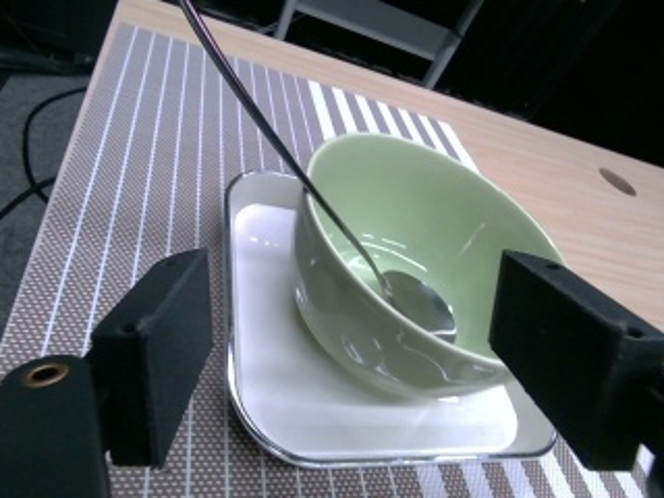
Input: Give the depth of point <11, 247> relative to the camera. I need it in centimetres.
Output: 89.4 cm.
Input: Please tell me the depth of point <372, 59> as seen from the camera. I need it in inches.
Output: 96.5 in.
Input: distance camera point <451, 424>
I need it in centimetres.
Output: 19.8 cm.
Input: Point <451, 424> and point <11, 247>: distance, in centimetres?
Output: 99.8 cm.
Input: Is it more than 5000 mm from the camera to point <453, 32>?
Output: No.
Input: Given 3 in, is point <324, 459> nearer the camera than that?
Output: No.
